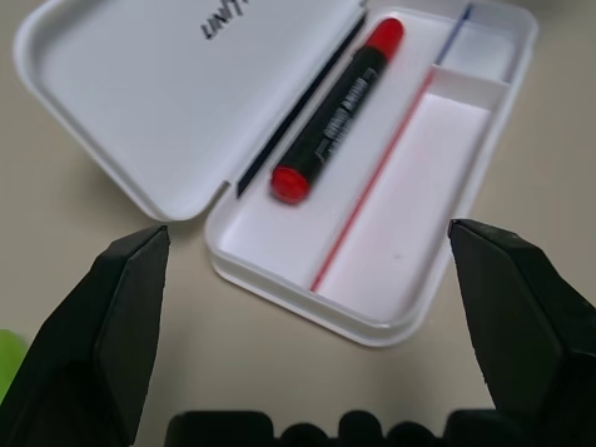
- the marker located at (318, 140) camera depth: 8 in.
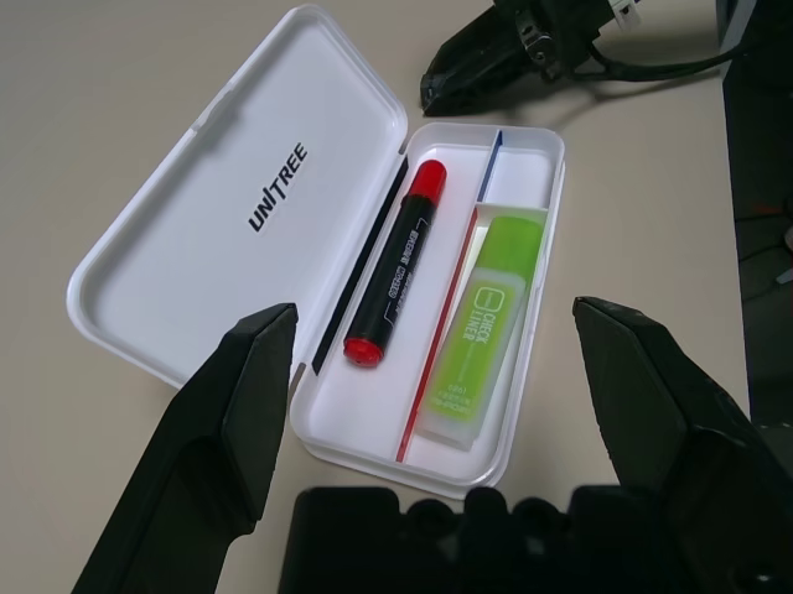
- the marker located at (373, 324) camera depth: 8 in.
